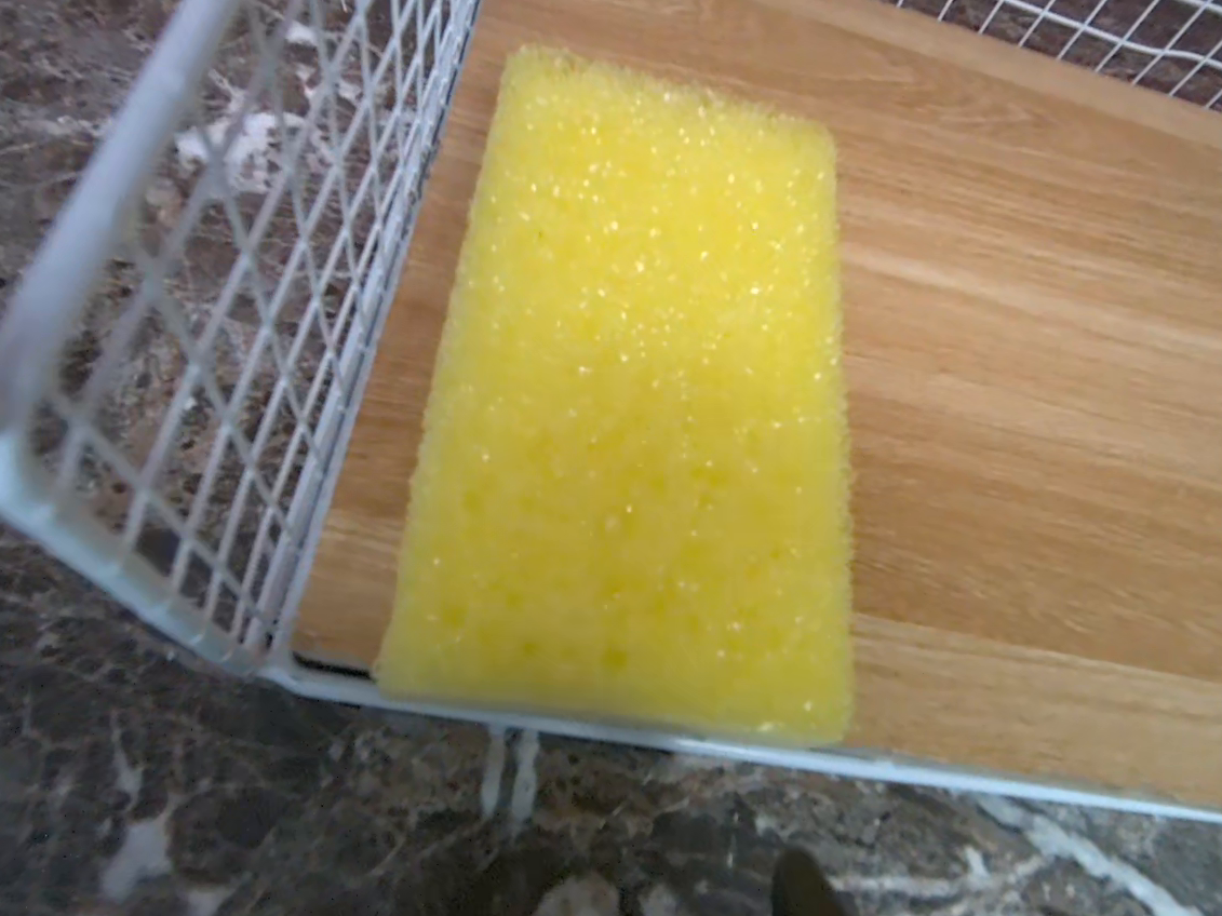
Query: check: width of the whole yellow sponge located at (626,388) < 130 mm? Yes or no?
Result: Yes
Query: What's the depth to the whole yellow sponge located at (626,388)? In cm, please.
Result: ~11.9 cm
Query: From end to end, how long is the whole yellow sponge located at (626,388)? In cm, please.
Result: ~11.6 cm
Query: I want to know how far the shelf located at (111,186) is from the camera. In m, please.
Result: ~0.055 m
